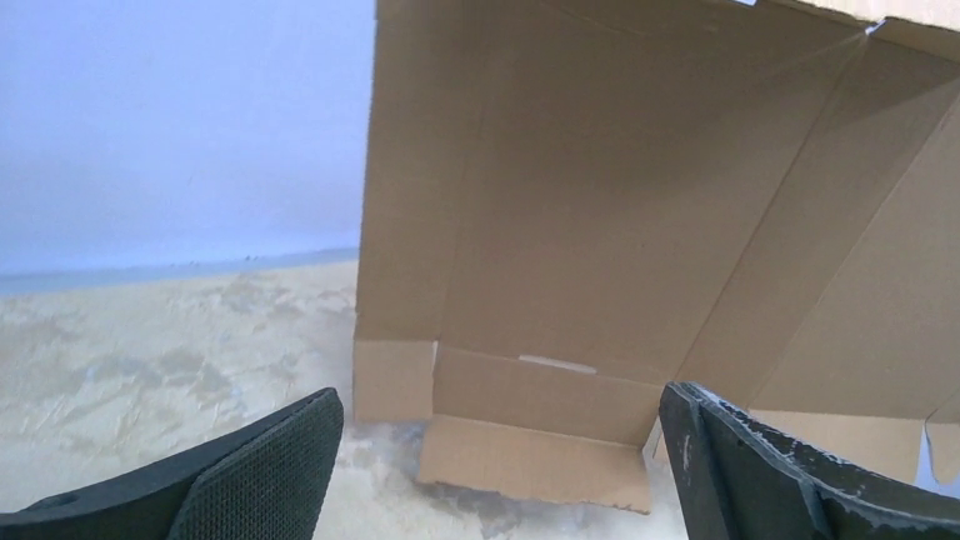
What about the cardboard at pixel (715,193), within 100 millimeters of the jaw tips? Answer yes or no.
No.
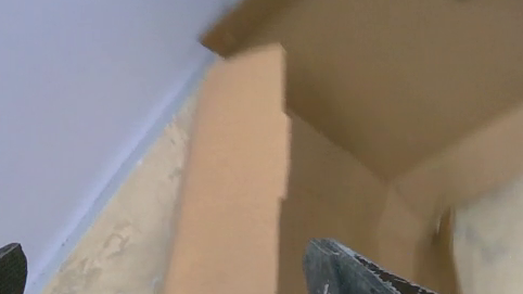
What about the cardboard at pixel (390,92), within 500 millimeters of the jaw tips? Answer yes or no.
Yes.
